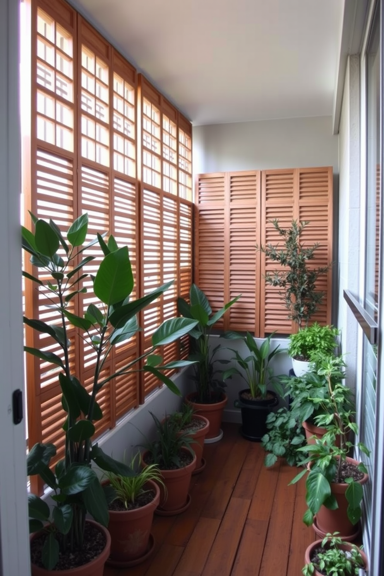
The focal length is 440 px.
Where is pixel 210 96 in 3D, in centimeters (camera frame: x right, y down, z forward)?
(15, -148, 342)

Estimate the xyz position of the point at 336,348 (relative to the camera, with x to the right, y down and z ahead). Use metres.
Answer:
(1.10, 0.46, 3.37)

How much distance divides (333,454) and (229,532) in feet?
2.56

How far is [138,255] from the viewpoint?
9.20 ft

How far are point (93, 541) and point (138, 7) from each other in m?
2.45

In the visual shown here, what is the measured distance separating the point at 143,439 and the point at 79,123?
6.37 feet

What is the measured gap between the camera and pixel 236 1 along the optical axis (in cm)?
214

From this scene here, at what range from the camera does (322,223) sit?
374 cm

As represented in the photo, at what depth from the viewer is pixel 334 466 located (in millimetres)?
2078

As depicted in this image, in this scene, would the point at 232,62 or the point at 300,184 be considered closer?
the point at 232,62

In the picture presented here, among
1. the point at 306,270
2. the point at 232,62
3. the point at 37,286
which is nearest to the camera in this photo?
the point at 37,286

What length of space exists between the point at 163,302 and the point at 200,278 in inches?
34.1

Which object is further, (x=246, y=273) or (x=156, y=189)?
(x=246, y=273)

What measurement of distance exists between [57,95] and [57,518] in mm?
1704

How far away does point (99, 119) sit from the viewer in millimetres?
2346

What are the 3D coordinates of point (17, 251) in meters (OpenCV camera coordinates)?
(-0.44, -0.09, 1.12)

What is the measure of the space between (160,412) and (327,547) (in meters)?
1.50

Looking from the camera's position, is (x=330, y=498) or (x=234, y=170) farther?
(x=234, y=170)

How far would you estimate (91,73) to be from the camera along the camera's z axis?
2260 millimetres

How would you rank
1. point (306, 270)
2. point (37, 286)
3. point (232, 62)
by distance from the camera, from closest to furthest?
1. point (37, 286)
2. point (232, 62)
3. point (306, 270)

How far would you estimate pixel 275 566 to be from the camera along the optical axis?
2.15 m

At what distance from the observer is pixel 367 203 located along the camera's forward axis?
224 cm

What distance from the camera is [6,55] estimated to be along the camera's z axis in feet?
3.51
